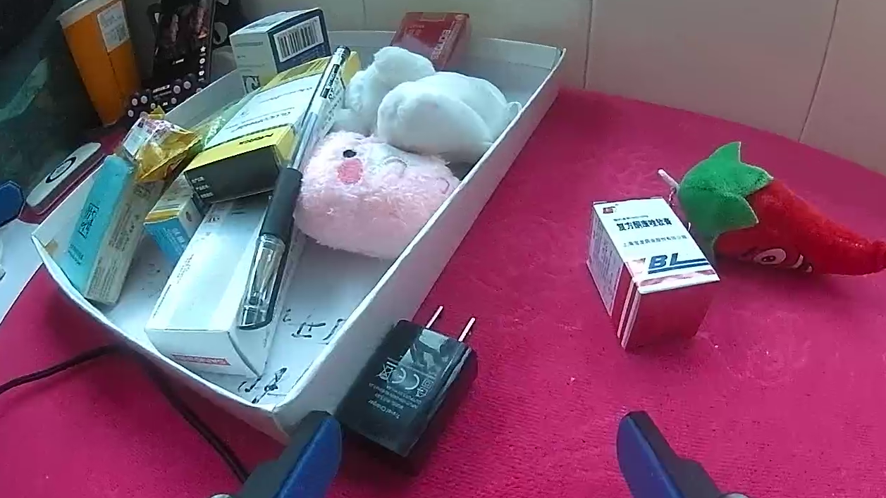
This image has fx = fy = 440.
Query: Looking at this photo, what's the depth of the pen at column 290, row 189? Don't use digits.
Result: Six inches.
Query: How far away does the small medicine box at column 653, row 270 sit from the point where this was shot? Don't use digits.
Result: Five inches.
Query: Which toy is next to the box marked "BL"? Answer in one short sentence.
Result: A red chili pepper toy with a green top is next to the box.
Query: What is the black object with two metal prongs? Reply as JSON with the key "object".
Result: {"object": "charger"}
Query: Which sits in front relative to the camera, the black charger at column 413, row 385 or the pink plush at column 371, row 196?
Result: The black charger.
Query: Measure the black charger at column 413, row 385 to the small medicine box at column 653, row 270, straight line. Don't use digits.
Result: Three inches.
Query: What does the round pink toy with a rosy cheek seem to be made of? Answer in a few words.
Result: Soft, fluffy plush fabric
